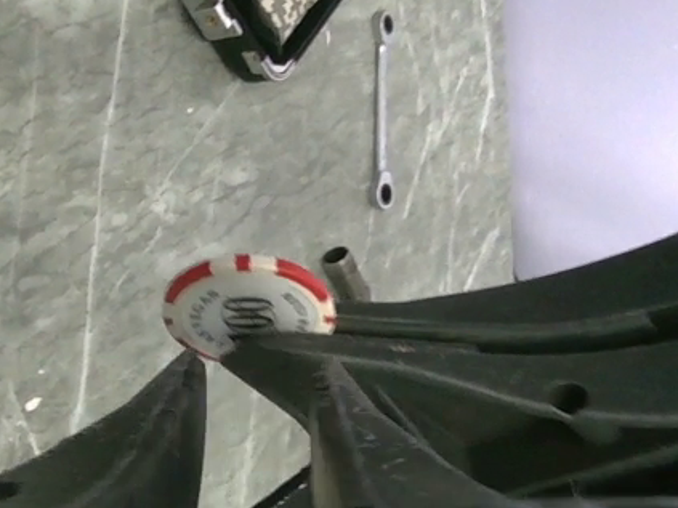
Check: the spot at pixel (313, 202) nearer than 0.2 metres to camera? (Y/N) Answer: N
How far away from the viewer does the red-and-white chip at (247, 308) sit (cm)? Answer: 15.5 centimetres
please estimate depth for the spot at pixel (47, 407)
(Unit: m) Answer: 0.318 metres
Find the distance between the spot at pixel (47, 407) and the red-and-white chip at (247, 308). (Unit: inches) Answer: 8.3 inches
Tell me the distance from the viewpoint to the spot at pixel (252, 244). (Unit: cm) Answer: 42.0 centimetres
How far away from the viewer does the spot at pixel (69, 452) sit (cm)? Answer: 8.6 centimetres
